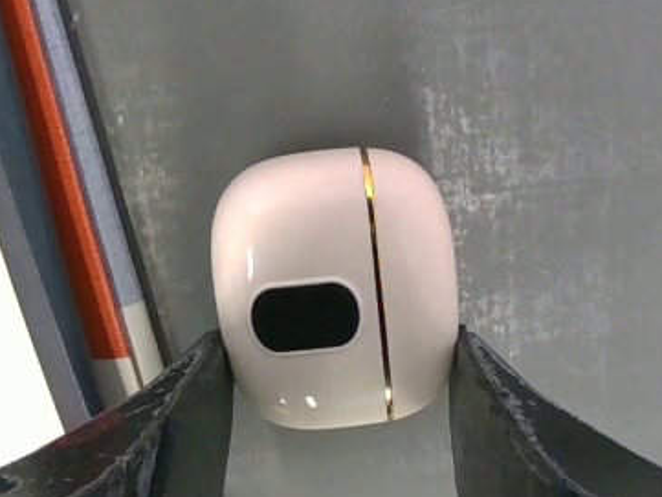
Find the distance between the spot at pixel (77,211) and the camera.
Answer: Around 13.5 cm.
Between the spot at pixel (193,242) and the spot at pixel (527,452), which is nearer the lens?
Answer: The spot at pixel (527,452).
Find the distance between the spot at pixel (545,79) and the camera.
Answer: Around 14.0 cm.
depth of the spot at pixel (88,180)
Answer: Around 13.7 cm.
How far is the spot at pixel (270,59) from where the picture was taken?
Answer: Around 13.7 cm.
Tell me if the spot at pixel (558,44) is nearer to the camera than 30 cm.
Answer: Yep.
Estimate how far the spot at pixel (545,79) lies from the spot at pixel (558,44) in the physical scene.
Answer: Around 0.7 cm.
